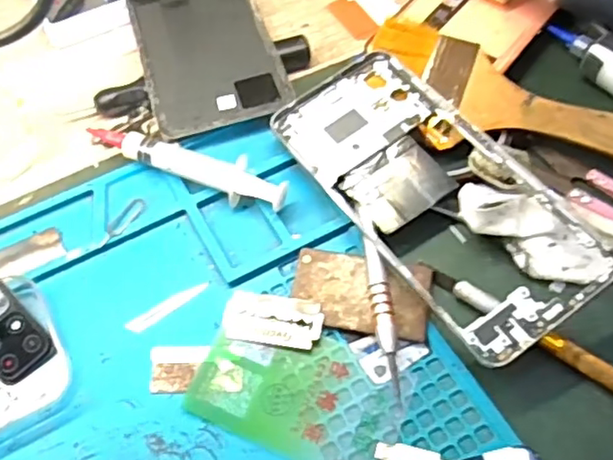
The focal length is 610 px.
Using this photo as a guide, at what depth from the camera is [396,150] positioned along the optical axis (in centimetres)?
30.5

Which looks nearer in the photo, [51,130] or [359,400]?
[359,400]

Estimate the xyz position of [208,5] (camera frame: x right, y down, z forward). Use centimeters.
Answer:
(-5.8, -13.4, 36.5)

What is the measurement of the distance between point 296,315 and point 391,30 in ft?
0.544

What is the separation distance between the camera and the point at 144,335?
0.271 meters

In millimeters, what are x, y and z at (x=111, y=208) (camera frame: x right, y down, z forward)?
(-97, -11, 303)

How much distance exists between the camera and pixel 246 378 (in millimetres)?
258

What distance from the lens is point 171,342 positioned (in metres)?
0.268

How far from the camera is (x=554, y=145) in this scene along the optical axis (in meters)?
0.320

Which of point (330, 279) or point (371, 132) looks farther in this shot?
point (371, 132)

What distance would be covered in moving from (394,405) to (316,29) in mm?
234

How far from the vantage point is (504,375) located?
260 millimetres

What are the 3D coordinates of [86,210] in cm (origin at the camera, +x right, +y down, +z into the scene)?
(-11.0, -1.0, 30.4)

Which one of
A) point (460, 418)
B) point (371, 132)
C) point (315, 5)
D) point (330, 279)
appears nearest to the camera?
point (460, 418)

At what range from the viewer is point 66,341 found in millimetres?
267

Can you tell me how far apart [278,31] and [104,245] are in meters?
0.175

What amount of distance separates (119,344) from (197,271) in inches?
1.88

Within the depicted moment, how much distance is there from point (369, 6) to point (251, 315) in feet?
0.734

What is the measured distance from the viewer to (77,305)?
0.277m

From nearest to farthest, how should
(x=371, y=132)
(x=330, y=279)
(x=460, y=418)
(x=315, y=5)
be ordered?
(x=460, y=418) < (x=330, y=279) < (x=371, y=132) < (x=315, y=5)

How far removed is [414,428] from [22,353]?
0.168m

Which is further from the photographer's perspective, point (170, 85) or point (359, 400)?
point (170, 85)

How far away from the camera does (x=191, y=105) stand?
325 millimetres
